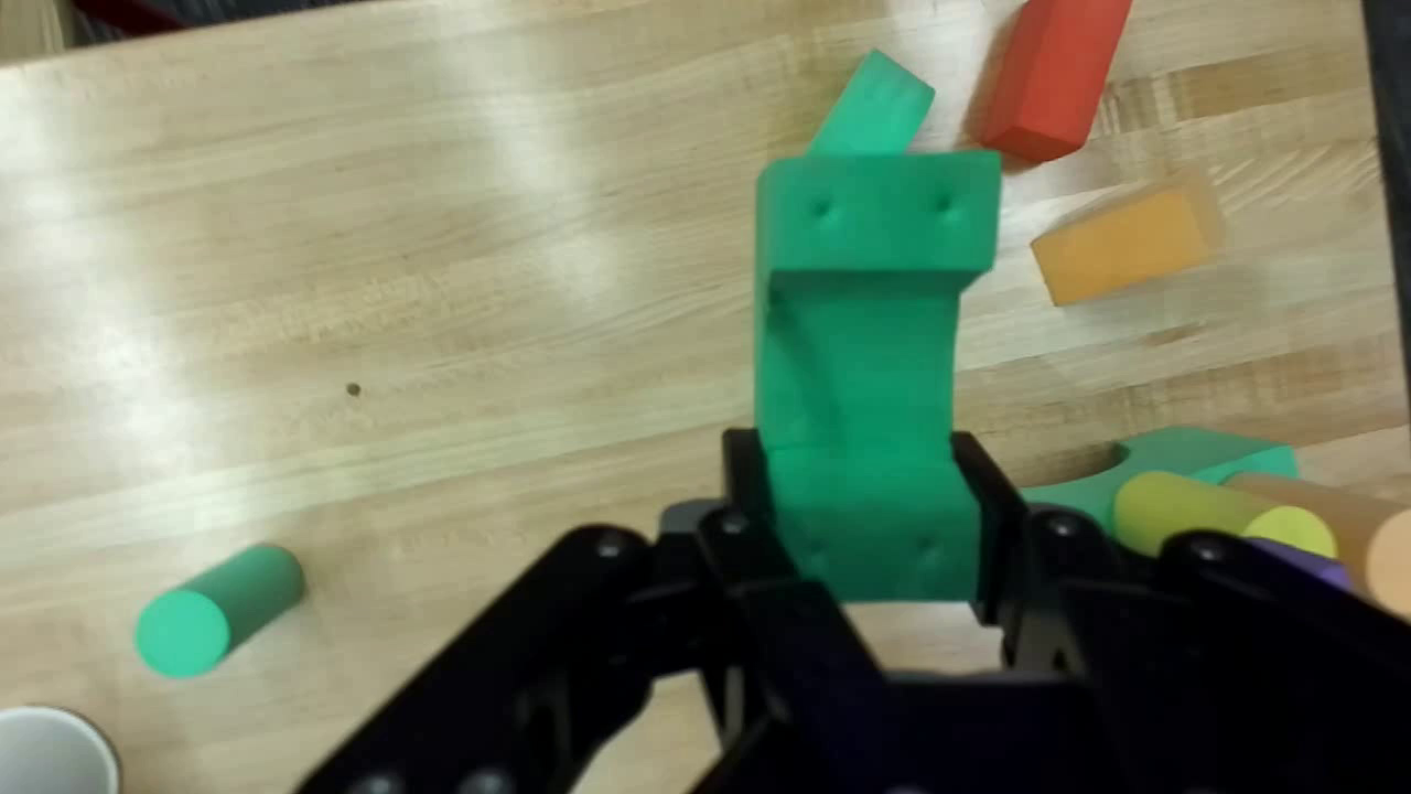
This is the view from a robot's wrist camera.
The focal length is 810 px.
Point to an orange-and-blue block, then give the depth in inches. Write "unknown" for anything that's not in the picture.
unknown
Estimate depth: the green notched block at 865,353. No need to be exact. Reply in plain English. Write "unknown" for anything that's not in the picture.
About 6 inches.
